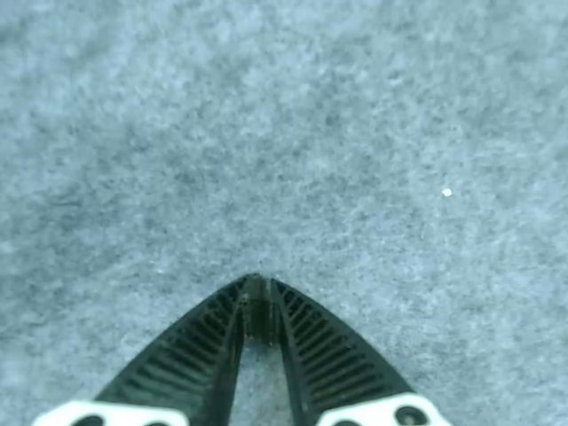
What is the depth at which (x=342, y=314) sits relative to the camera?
121mm

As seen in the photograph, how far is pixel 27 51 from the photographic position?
10.7 cm

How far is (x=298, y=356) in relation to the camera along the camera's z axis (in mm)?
90

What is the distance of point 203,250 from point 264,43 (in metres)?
0.060

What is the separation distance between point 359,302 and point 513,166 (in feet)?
0.192

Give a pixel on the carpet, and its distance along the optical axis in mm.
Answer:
(267, 133), 109 mm

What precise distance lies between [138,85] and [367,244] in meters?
0.077

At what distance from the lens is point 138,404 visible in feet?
0.247

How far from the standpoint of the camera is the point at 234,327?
9.8 cm

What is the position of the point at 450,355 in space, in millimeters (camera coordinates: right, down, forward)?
(47, 43, 121)

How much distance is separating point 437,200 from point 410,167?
0.041 ft

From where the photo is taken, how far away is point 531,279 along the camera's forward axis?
119 millimetres

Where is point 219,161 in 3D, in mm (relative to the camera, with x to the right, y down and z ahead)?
(-21, -14, 111)

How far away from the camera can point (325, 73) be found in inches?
4.15

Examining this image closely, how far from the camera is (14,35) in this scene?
0.107 meters
